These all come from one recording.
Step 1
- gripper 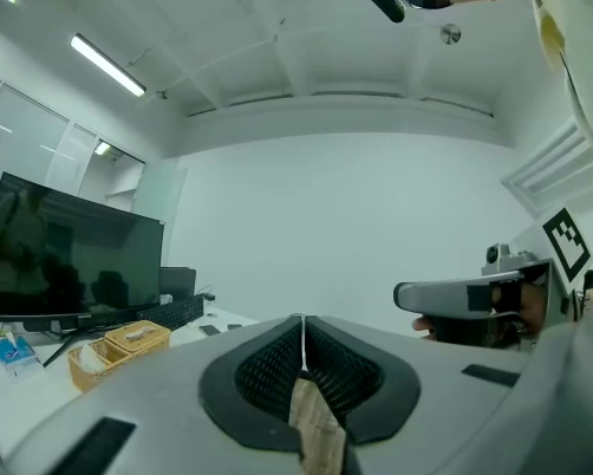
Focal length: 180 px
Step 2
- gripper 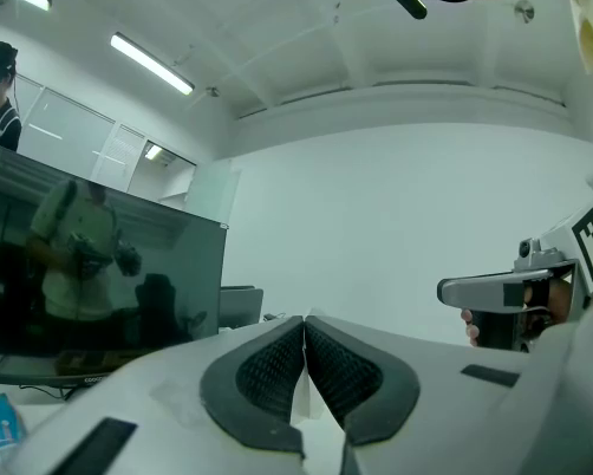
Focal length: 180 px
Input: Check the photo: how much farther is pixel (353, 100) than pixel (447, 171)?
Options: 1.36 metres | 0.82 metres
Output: 0.82 metres
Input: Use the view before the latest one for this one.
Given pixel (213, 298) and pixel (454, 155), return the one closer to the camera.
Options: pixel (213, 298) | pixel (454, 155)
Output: pixel (213, 298)
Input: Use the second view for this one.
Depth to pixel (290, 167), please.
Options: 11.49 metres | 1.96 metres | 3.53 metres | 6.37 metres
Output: 1.96 metres
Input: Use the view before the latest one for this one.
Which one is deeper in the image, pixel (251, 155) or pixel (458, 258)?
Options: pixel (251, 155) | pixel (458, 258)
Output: pixel (251, 155)
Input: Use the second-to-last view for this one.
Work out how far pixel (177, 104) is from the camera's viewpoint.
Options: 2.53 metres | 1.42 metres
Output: 2.53 metres
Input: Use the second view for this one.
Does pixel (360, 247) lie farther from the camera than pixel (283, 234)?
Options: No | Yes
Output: No
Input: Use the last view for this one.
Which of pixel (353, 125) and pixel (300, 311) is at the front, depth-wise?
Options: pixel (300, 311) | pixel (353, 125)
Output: pixel (300, 311)
